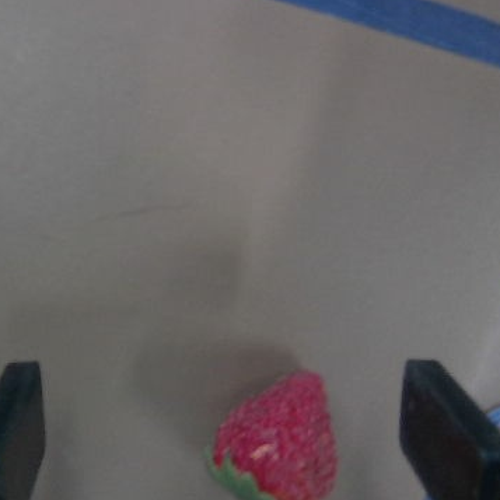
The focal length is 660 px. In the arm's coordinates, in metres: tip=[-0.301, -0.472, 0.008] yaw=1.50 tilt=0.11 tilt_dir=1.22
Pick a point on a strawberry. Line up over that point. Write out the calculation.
Strawberry: at (272, 454)
Where the gripper would land: (210, 359)
Offset right in the image: about 0.011 m
Offset up in the image: about -0.013 m
Image right, in the arm's axes = (cos(yaw), sin(yaw)) = (cos(1.50), sin(1.50)) = (0.071, 0.997)
Image up, in the arm's axes = (-sin(yaw), cos(yaw)) = (-0.997, 0.071)
Move = offset right * image right + offset up * image up = 0.011 * (0.071, 0.997) + (-0.013) * (-0.997, 0.071) = (0.014, 0.010) m
New position = tip + move = (-0.301, -0.472) + (0.014, 0.010) = (-0.287, -0.462) m
Length of the move = sqrt(0.014^2 + 0.010^2) = 0.017 m
Lined up already (within 0.02 m)? 0.017 < 0.02, so yes
